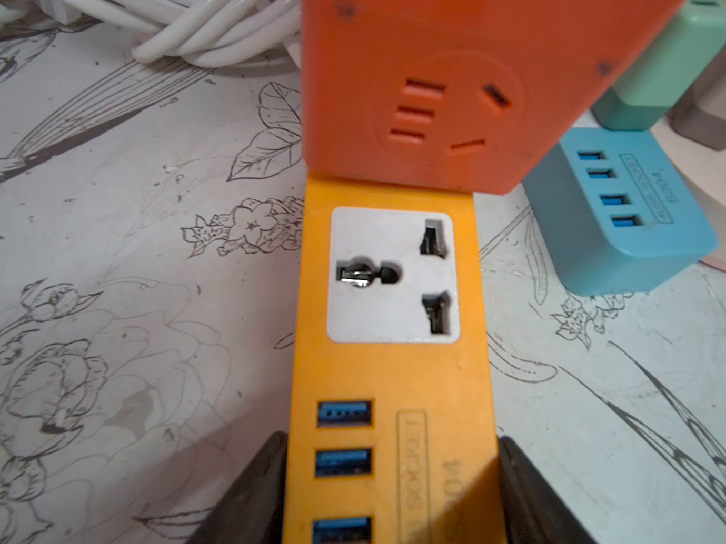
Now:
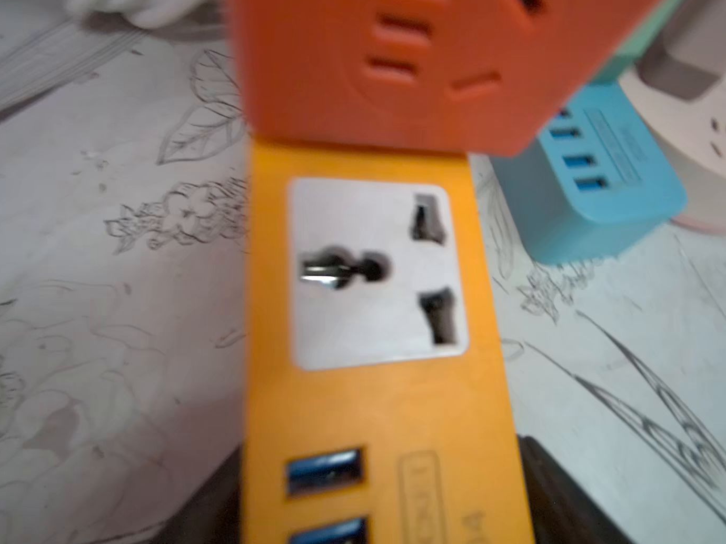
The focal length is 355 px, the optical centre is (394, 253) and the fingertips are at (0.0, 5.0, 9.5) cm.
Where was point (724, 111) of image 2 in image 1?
out of view
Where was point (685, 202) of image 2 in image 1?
[716, 244]
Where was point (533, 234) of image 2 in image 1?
[568, 265]
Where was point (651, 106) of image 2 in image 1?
[682, 153]
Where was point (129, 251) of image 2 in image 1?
[200, 255]
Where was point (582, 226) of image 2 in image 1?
[616, 260]
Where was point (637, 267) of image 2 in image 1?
[668, 303]
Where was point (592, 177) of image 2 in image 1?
[626, 215]
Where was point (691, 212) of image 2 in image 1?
[722, 254]
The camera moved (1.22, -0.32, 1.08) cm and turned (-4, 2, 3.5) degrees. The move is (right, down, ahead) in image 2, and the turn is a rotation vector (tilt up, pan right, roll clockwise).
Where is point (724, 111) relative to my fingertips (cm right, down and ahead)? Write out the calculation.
In image 1: out of view, so can't triangulate
Depth by eye ≈ 15.0 cm
Right of the camera ≈ 14.1 cm
Down from the camera ≈ -5.7 cm
Offset = (right, down, depth) - fingertips = (14.1, -5.7, 15.0) - (0.0, 5.0, 9.5) = (14.1, -10.7, 5.5) cm
Is that point where the fingertips would close? no
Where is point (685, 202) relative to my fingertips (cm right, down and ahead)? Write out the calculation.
In image 1: (716, 244)
Lens distortion: small
With the camera's turn undone = (716, 244) rotated by (4, -2, -3.5) degrees = (694, 201)
Parallax in x = 694 - 685 = 9 px, too small to triangulate
Depth by eye ≈ 12.2 cm
Right of the camera ≈ 10.1 cm
Down from the camera ≈ -1.6 cm
Offset = (right, down, depth) - fingertips = (10.1, -1.6, 12.2) - (0.0, 5.0, 9.5) = (10.1, -6.6, 2.7) cm
Is that point where the fingertips would close? no
